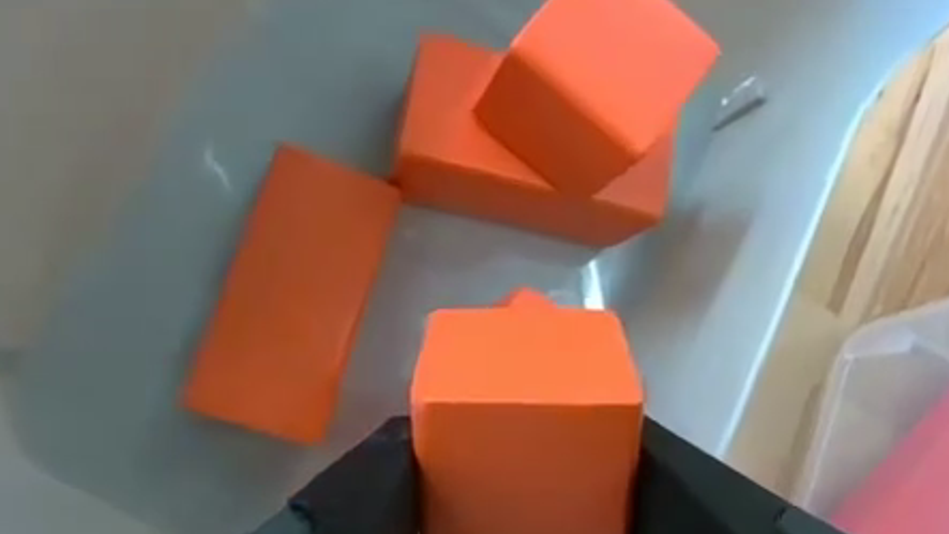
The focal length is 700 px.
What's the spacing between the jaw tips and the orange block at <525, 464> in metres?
0.021 m.
